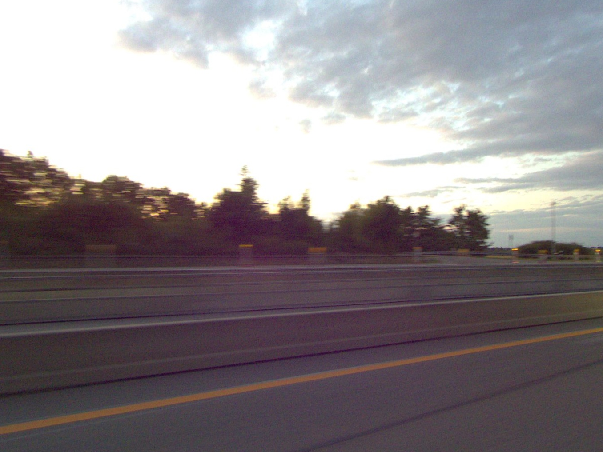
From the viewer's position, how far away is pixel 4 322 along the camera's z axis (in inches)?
297

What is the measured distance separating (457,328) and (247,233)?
107ft

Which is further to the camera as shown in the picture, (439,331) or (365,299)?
(365,299)

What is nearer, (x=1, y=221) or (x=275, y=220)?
(x=1, y=221)

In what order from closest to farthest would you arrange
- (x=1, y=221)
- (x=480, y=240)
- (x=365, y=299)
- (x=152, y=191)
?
1. (x=365, y=299)
2. (x=1, y=221)
3. (x=152, y=191)
4. (x=480, y=240)

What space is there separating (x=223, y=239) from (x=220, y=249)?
1327 mm

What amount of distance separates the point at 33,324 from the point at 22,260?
66.2ft

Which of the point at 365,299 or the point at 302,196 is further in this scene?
the point at 302,196

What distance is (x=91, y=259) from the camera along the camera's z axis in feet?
86.7

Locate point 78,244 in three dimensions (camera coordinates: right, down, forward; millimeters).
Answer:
(-15326, 1217, 29202)

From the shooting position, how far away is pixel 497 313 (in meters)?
7.91

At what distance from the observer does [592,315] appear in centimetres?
976

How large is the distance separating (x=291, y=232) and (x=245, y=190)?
626 cm

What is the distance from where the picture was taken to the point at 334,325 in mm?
5920

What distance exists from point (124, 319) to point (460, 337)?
19.9 feet

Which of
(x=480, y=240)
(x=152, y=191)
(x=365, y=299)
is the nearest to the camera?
(x=365, y=299)

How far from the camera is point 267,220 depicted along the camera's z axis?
146 feet

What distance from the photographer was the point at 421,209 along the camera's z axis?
74019mm

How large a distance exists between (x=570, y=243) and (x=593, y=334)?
73.8 m

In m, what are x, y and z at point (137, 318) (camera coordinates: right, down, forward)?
(-3.21, 1.73, 8.32)

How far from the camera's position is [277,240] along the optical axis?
39387 millimetres

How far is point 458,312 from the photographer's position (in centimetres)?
730

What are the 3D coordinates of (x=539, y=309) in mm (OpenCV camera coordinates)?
(4549, 1547, 8618)
